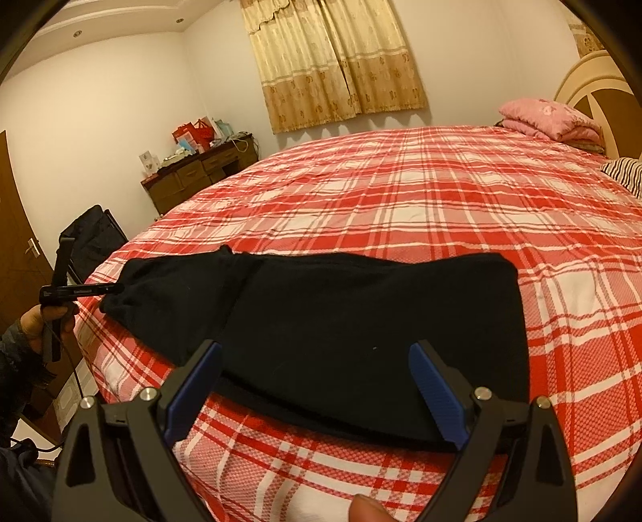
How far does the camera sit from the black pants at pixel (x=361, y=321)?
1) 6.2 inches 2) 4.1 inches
1
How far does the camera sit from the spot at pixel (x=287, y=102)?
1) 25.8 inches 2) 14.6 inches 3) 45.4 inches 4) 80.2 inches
4
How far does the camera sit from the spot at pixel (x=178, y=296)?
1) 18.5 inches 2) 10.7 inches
2
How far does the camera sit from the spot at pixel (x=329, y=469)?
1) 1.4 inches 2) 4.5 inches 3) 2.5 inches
2
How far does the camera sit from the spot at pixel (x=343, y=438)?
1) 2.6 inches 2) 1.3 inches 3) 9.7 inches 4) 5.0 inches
4
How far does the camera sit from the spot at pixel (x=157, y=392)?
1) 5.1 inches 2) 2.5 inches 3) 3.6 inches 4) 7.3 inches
2
